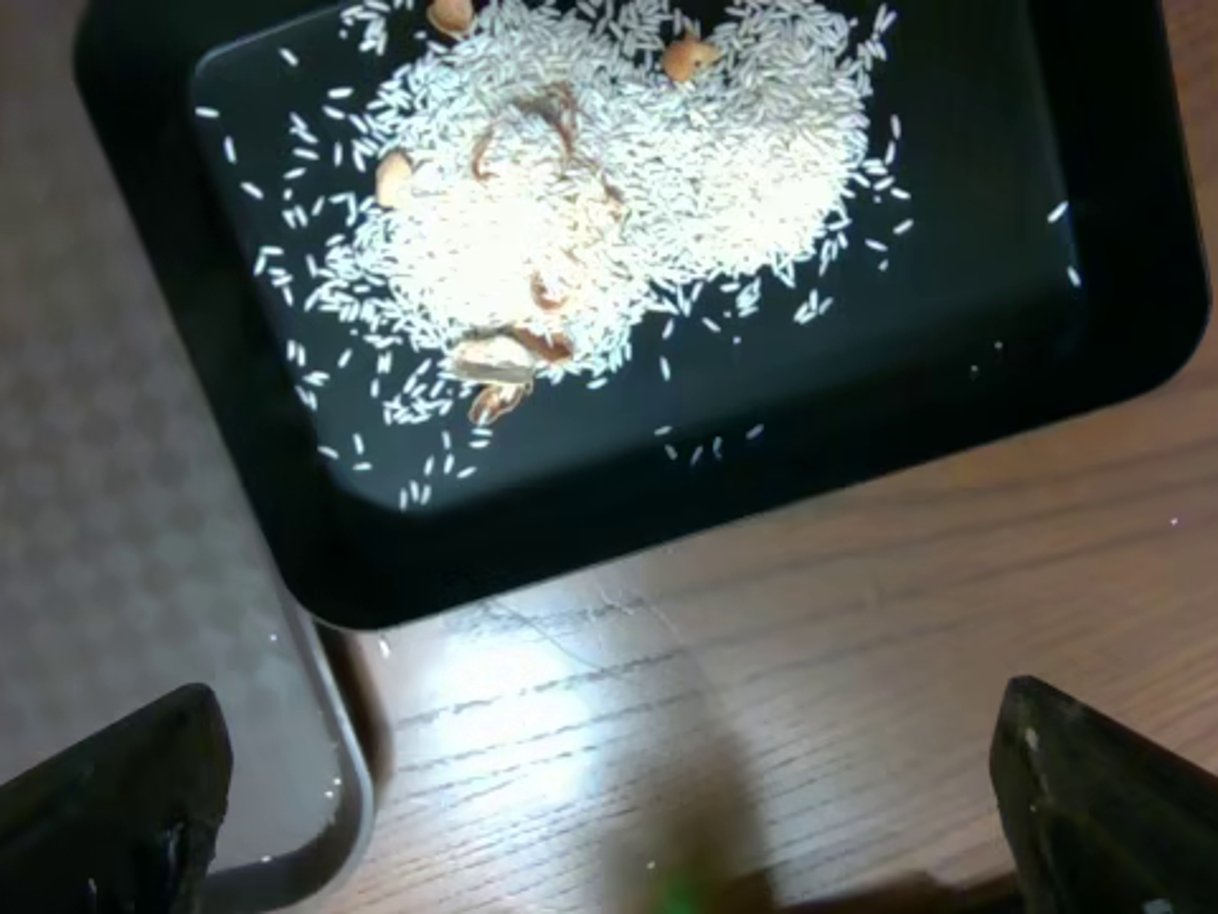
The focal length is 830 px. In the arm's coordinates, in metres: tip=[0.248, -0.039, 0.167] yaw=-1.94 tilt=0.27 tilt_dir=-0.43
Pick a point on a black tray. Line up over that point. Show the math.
Black tray: pixel (970, 351)
Going straight down, the gripper lands at: (587, 473)
Error right in the image ≈ 0.122 m
Error up in the image ≈ 0.041 m
Image right, in the arm's axes = (cos(yaw), sin(yaw)) = (cos(-1.94), sin(-1.94)) = (-0.361, -0.933)
Image up, in the arm's axes = (-sin(yaw), cos(yaw)) = (0.933, -0.361)
Move = error right × image right + error up × image up = 0.122 × (-0.361, -0.933) + 0.041 × (0.933, -0.361) = (-0.006, -0.129) m
Target = tip + move = (0.248, -0.039) + (-0.006, -0.129) = (0.242, -0.168) m
Distance to move = √((-0.006)² + (-0.129)²) = 0.129 m
Already lined up (within 0.02 m)? 0.129 ≥ 0.02, so no
